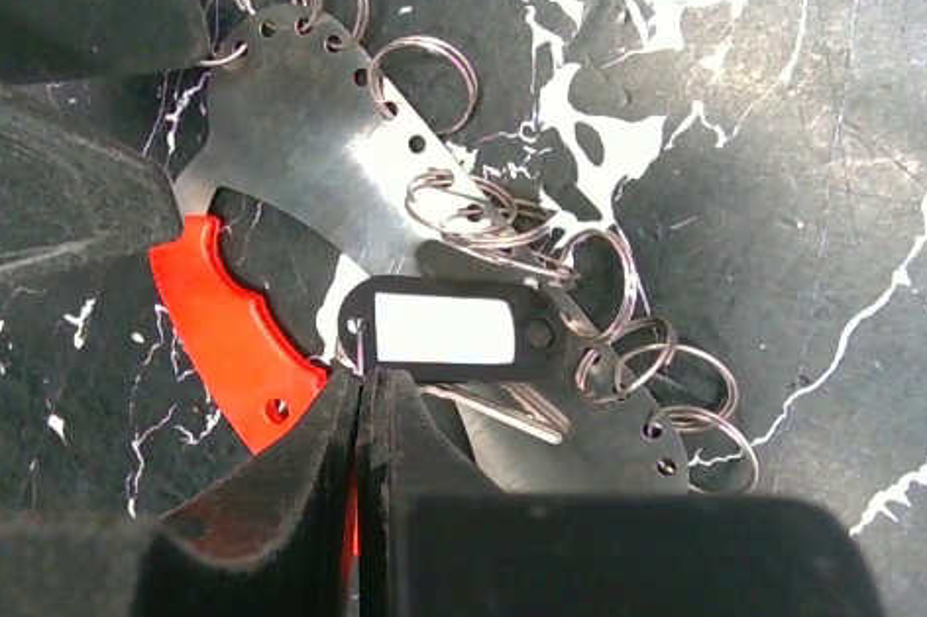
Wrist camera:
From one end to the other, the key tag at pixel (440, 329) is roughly 2 in.
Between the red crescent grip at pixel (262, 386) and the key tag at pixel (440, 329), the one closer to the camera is the key tag.
